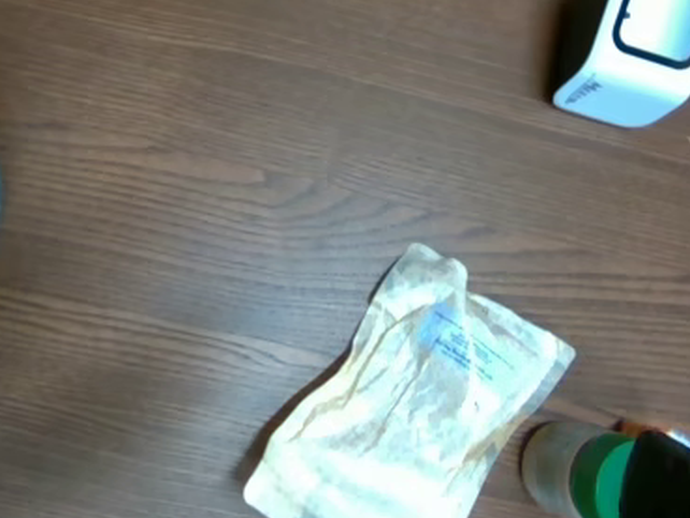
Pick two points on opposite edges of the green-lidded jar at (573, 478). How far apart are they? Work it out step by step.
Physical size ≈ 6.5 cm
Endpoints: (569, 517), (580, 424)
Size in pixels = √((580 - 569)² + (517 - 424)²) = 94 px
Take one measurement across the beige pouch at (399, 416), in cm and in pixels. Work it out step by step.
Physical size ≈ 12.1 cm
Endpoints: (338, 372), (484, 477)
Size in pixels = √((484 - 338)² + (477 - 372)²) = 180 px
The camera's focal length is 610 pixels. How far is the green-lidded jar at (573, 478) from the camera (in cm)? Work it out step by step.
Depth = focal length × physical size / size in pixels = 610 × 6.5 / 94 = 42.2 cm
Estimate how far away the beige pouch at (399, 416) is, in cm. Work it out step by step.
Depth = focal length × physical size / size in pixels = 610 × 12.1 / 180 = 41.0 cm
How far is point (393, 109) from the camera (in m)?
0.479
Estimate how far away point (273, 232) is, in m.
0.451
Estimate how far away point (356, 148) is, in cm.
46.9
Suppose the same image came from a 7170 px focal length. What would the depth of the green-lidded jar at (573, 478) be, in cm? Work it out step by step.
Depth = focal length × physical size / size in pixels = 7170 × 6.5 / 94 = 495.8 cm
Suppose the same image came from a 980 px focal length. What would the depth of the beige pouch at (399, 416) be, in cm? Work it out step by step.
Depth = focal length × physical size / size in pixels = 980 × 12.1 / 180 = 65.9 cm
